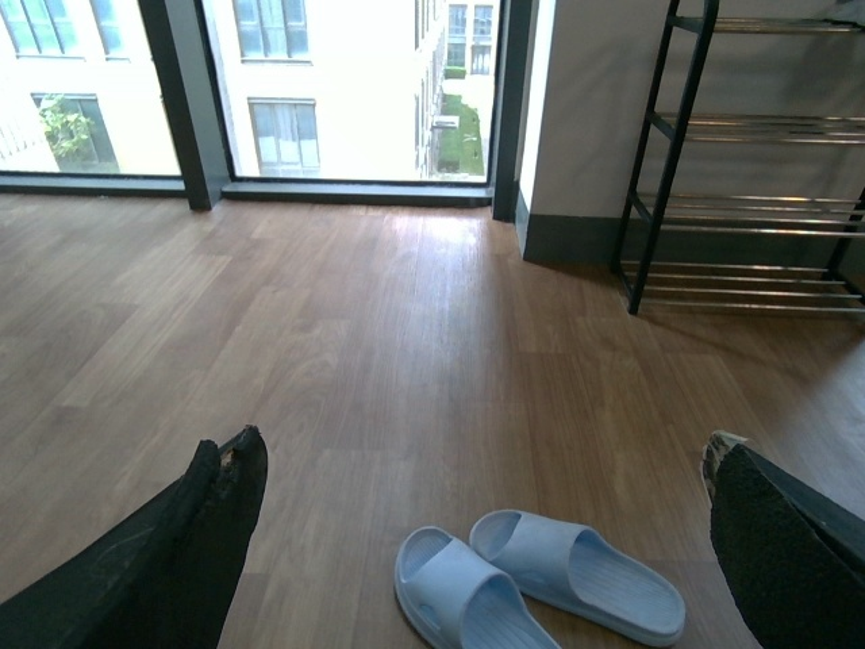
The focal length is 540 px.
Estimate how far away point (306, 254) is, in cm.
136.3
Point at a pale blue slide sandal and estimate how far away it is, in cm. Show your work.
Location: (562, 564)
Edges: (565, 609), (596, 533)
Size in pixels = √((596 − 565)² + (609 − 533)²) = 82 px
Actual size ≈ 8.6 cm
Distance from the camera = focal length × actual size ÷ size in pixels = 540 × 8.6 ÷ 82 = 56.6 cm
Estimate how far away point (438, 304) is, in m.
1.124
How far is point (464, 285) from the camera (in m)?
1.201
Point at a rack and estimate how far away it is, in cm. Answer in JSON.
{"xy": [764, 287], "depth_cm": 119.4}
